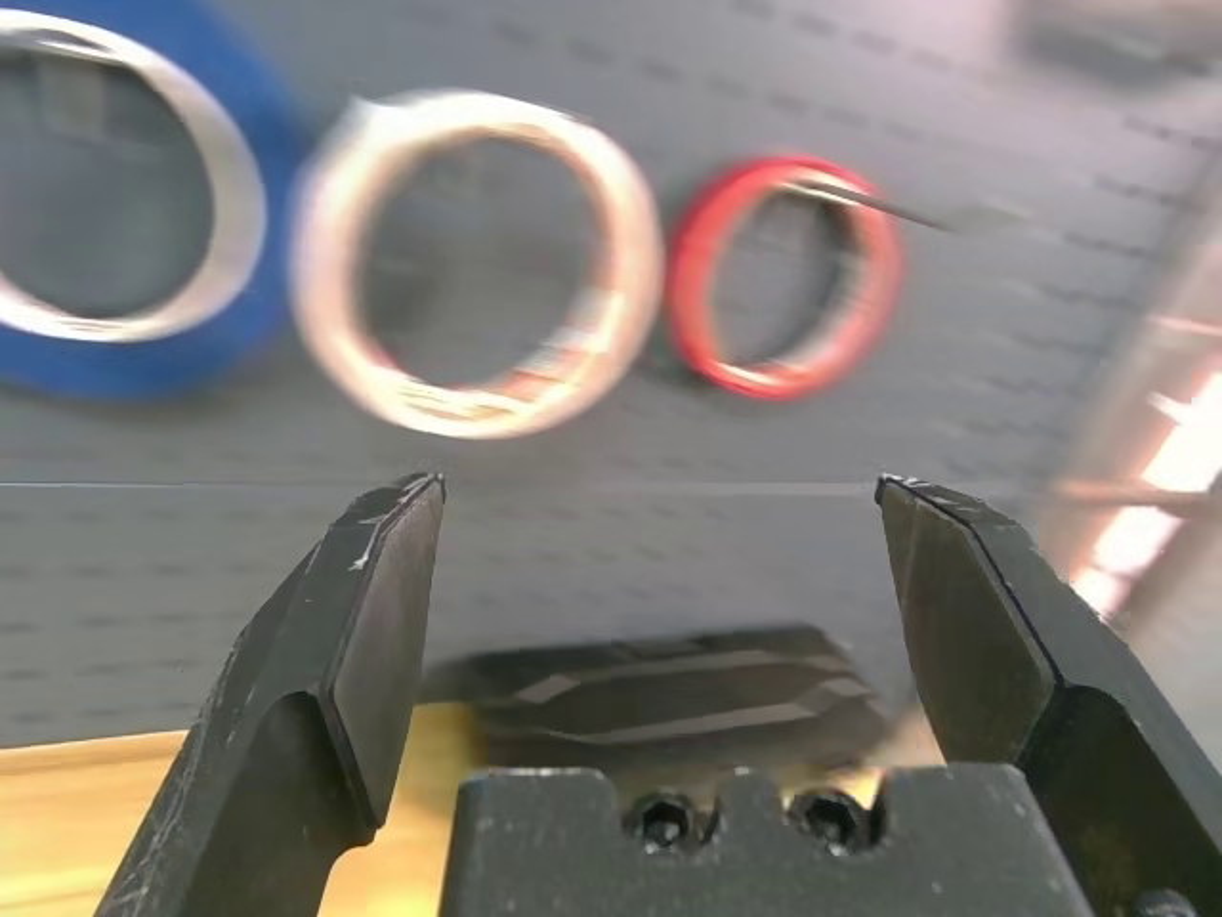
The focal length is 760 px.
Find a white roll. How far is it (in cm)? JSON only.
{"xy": [379, 142], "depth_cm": 17.1}
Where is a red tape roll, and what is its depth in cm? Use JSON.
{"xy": [867, 285], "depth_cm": 30.2}
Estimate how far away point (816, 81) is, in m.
0.26
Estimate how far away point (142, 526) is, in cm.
26.3
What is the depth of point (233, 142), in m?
0.20
